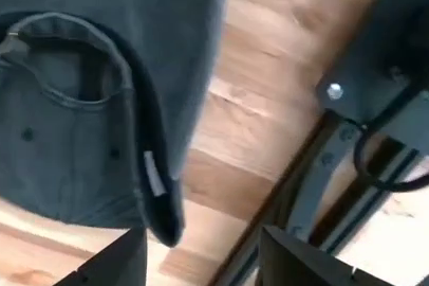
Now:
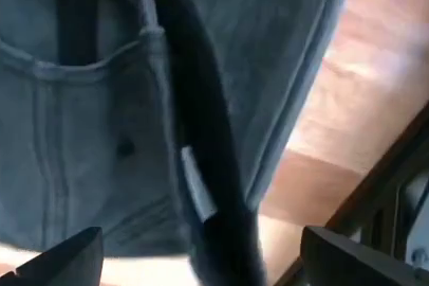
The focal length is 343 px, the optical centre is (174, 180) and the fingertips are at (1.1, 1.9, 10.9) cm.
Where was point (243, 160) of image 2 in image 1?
[170, 159]
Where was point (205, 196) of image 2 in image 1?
[159, 184]
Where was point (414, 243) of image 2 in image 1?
[294, 222]
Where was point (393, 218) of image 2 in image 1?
[285, 208]
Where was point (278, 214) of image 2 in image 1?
[220, 208]
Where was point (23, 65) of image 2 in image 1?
[58, 98]
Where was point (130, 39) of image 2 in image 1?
[116, 89]
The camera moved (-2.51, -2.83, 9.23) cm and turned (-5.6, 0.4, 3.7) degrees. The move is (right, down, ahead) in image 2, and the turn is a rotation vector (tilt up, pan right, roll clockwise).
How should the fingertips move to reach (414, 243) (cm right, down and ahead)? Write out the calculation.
In image 1: (294, 222)
Lens distortion: small
With the camera's turn undone = (294, 222) rotated by (5.6, -0.4, -3.7) degrees = (292, 181)
Shift in x = 292 - 414 = -122 px
Pixels from centre = 292 - 174 = 118 px
Depth = (focal length × move right - pixels from centre × move ahead) / shift = (343 × (-2.51) - 118 × 9.23) / (-122) = (-860.93 - 1089.14) / (-122) = -1950.07 / (-122) = 16.0 cm
Right of the camera ≈ 11.4 cm
Down from the camera ≈ 2.9 cm
Offset = (right, down, depth) - fingertips = (11.4, 2.9, 16.0) - (1.1, 1.9, 10.9) = (10.3, 1.0, 5.1) cm
Between the fingers? no
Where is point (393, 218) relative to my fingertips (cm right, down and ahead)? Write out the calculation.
In image 1: (285, 208)
Lens distortion: small
With the camera's turn undone = (285, 208) rotated by (5.6, -0.4, -3.7) degrees = (283, 167)
Shift in x = 283 - 393 = -110 px
Pixels from centre = 283 - 174 = 109 px
Depth = (focal length × move right - pixels from centre × move ahead) / shift = (343 × (-2.51) - 109 × 9.23) / (-110) = (-860.93 - 1006.07) / (-110) = -1867 / (-110) = 17.0 cm
Right of the camera = (x - centre x) × depth / focal length = (393 - 174) × 17.0 / 343 = 10.9 cm
Down from the camera = (y - centre y) × depth / focal length = (218 - 180) × 17.0 / 343 = 1.9 cm
Offset = (right, down, depth) - fingertips = (10.9, 1.9, 17.0) - (1.1, 1.9, 10.9) = (9.8, 0.0, 6.1) cm
Between the fingers? no
